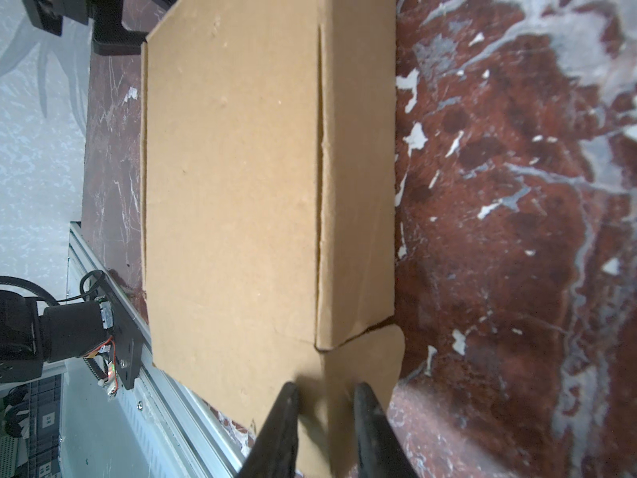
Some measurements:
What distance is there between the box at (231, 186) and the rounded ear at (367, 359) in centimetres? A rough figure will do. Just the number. 8
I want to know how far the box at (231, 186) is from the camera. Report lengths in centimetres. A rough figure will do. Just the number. 11
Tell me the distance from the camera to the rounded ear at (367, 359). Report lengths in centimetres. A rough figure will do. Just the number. 10
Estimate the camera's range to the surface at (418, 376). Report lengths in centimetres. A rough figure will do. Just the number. 12
